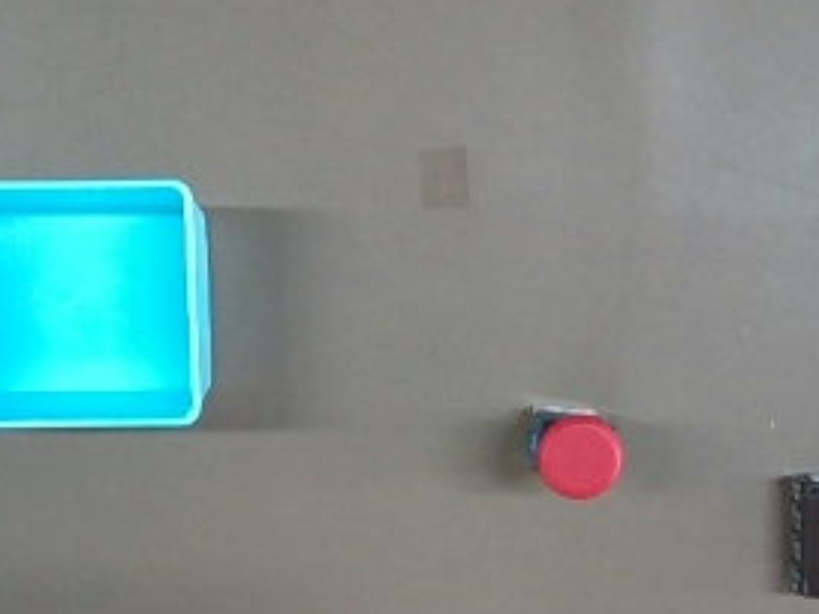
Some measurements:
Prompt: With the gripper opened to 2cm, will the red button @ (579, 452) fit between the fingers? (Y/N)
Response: N.

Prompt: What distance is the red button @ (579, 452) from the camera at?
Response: 53.0cm.

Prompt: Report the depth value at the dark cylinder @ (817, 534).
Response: 59.4cm.

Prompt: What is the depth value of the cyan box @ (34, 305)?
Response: 58.5cm.

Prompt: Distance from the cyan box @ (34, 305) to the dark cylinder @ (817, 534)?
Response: 41.2cm.

